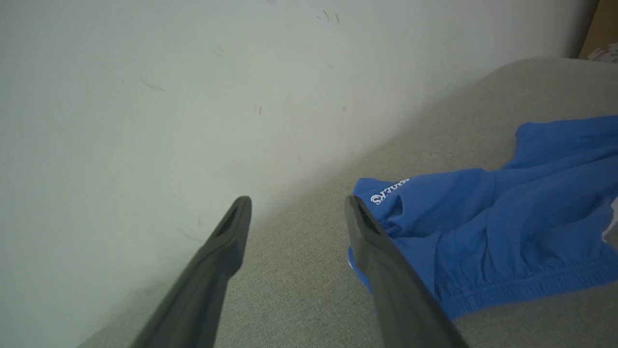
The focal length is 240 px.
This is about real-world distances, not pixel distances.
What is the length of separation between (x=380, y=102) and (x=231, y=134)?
1.058 feet

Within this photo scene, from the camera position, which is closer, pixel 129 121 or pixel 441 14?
pixel 129 121

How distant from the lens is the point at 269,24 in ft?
1.12

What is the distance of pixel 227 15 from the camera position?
311 millimetres

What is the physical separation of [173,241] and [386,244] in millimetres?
496

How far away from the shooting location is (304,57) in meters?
0.39

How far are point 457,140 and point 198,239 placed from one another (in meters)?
0.50

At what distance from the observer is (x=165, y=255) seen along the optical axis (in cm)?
46.9

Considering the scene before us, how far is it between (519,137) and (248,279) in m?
0.39

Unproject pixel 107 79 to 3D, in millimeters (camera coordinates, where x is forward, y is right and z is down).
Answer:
(284, -249, -110)

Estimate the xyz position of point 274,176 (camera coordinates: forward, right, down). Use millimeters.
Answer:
(490, -68, 19)

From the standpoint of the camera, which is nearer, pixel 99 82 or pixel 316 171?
pixel 99 82

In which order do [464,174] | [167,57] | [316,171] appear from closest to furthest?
[464,174]
[167,57]
[316,171]

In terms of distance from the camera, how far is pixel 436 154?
1.116 feet

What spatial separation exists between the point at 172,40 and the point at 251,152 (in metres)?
0.21

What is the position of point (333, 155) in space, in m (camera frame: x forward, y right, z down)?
(0.533, 0.059, -0.027)

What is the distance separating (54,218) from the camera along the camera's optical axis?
13.32 inches

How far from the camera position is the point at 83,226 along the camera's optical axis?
14.39 inches

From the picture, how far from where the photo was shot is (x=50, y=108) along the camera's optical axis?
0.27 metres

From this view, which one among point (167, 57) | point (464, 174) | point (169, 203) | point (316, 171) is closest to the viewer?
point (464, 174)

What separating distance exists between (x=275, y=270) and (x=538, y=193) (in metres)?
0.28

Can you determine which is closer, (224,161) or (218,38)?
(218,38)

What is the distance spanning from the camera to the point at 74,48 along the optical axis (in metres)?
0.26
